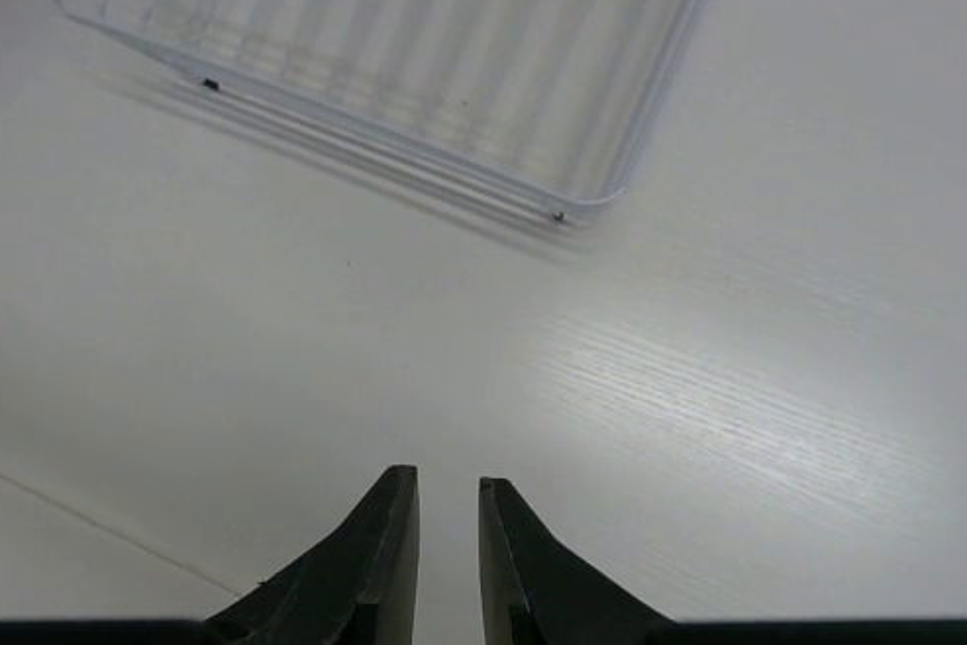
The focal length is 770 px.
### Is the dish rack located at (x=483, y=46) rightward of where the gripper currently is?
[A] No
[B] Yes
[B]

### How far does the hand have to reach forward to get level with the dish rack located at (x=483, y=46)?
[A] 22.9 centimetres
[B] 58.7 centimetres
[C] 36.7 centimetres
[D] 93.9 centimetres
[C]

